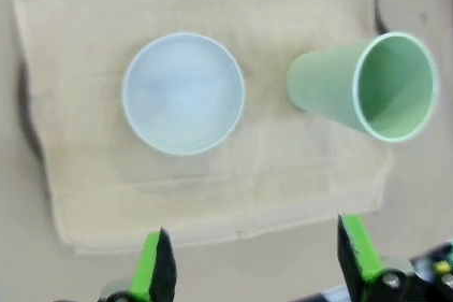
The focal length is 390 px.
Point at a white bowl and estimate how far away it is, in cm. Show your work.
Position in the image: (184, 83)
Endpoints: (122, 94), (244, 94)
Apparent size = 244 - 122 = 122 px
Real size: about 12.6 cm
Depth = focal length * real size / apparent size = 390 * 12.6 / 122 = 40.3 cm
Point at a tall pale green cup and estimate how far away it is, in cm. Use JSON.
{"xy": [375, 85], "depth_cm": 37.2}
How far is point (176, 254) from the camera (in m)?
0.438
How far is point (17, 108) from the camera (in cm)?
36.3
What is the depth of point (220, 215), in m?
0.450
